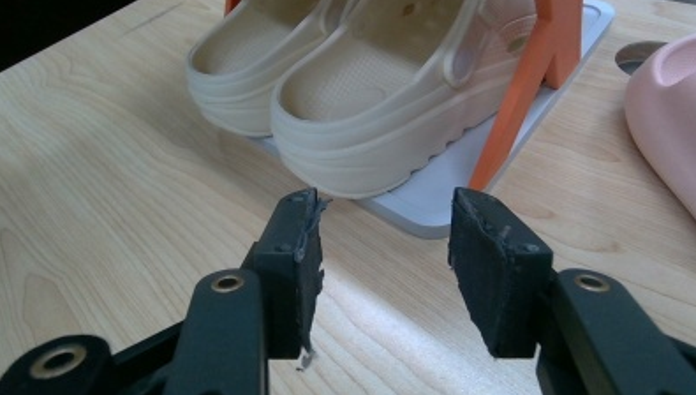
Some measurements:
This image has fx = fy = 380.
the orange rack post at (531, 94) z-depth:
8 in
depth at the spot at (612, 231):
8 in
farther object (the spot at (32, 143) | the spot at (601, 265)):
The spot at (32, 143)
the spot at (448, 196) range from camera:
8 in
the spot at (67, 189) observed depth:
12 in
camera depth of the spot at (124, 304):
9 in
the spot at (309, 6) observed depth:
12 in
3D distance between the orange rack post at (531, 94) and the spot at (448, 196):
3 in
